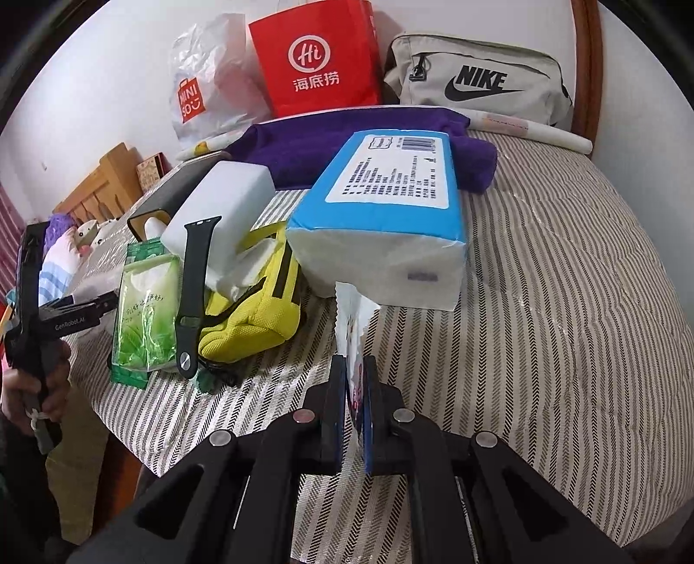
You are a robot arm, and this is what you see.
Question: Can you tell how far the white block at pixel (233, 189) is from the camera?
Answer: Roughly 156 mm

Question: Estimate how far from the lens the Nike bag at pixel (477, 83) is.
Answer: Roughly 305 mm

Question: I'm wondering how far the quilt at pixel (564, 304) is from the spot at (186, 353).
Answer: Roughly 237 mm

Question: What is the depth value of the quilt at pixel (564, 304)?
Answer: Roughly 139 mm

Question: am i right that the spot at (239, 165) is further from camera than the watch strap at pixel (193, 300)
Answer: Yes

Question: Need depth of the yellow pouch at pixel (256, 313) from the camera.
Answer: Roughly 117 mm

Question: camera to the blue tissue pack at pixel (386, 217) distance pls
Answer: Roughly 119 mm

